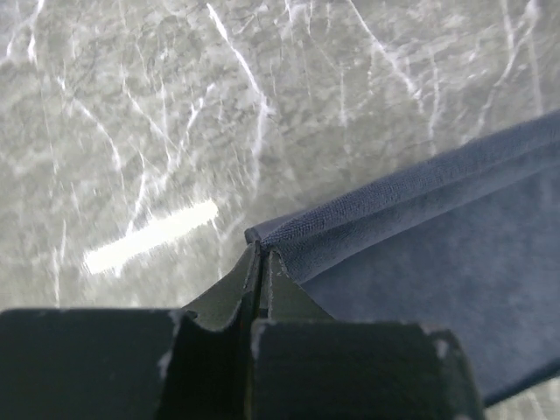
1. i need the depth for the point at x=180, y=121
27.1 cm
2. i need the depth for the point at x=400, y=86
29.3 cm
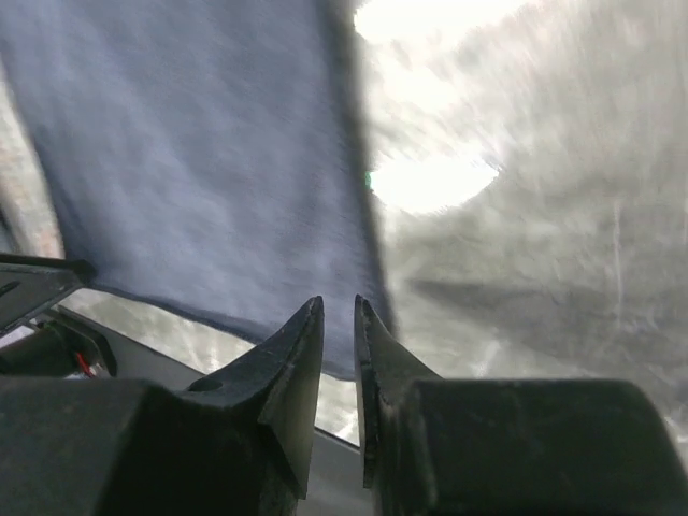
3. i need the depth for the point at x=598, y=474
3.0 cm
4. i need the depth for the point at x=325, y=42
13.9 cm
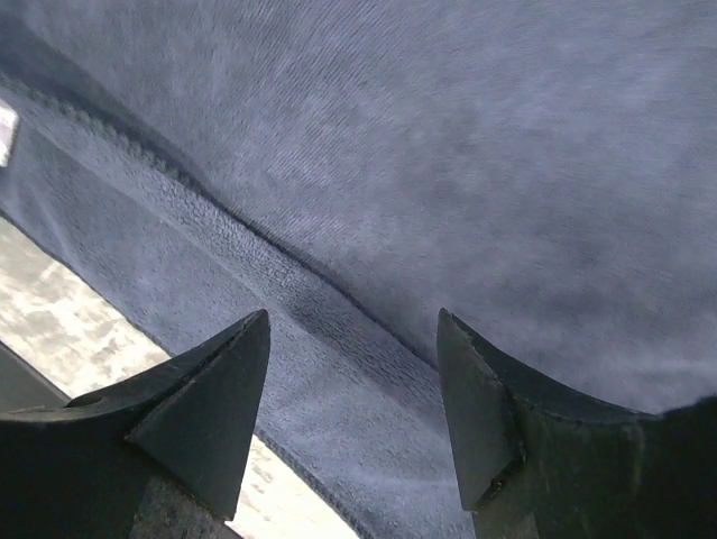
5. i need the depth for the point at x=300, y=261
17.3 cm
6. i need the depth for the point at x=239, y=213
17.0 cm
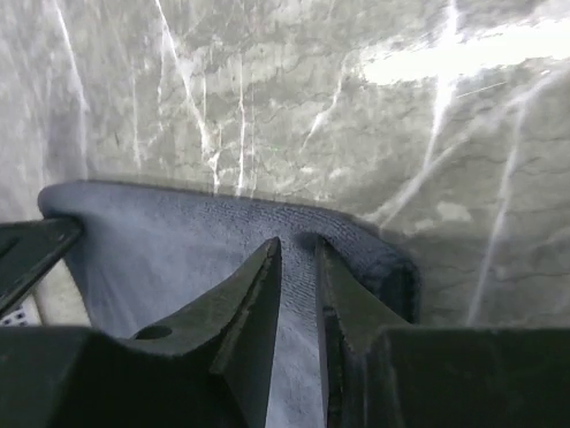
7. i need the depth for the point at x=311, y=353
17.4 cm
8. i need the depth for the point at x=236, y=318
8.6 cm
